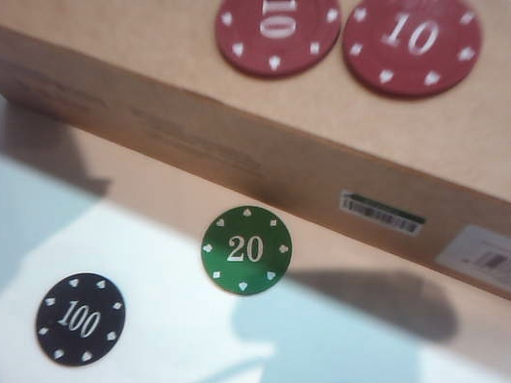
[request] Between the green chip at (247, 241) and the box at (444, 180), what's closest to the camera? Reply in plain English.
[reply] Measured from the camera, the closer of the green chip at (247, 241) and the box at (444, 180) is the box.
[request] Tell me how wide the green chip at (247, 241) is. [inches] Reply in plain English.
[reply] The width across the green chip at (247, 241) works out to 1.5 in.
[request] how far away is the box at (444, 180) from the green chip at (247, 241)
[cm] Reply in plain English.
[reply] A straight line from the green chip at (247, 241) to the box at (444, 180) would be 9.0 cm long.
